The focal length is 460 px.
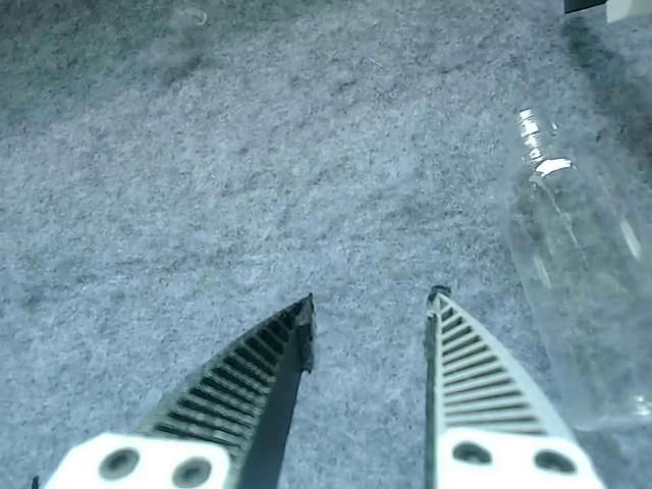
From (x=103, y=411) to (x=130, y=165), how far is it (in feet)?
0.38

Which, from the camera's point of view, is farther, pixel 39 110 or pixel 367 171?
pixel 39 110

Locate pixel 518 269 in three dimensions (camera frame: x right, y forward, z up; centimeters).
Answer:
(7.3, 17.5, -1.0)

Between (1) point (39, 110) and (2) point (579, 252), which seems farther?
(1) point (39, 110)

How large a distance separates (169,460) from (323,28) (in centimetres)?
22.5

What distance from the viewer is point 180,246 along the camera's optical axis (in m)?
0.21

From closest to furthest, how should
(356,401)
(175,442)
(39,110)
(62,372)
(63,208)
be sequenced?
(175,442)
(356,401)
(62,372)
(63,208)
(39,110)

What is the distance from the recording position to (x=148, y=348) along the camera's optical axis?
19.3 centimetres

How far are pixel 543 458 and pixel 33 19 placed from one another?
361mm

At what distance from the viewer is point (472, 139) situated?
200 millimetres

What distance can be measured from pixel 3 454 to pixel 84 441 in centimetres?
3.8

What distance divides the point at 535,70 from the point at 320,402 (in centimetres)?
17.0

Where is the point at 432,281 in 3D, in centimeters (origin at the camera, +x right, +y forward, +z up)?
(4.2, 18.0, -1.5)

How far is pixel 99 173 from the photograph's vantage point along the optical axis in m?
0.23

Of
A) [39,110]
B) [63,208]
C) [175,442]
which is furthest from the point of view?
[39,110]

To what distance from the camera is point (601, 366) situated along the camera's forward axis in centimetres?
15.8

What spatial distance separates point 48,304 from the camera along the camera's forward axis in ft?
0.69

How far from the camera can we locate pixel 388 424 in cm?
16.4

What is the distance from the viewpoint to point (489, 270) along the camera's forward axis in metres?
0.18

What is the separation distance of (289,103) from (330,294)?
0.329 ft

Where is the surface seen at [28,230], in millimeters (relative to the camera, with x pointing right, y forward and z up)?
(-148, 229, 7)

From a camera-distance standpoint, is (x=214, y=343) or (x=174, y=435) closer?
(x=174, y=435)

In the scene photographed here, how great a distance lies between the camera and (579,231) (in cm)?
17.7
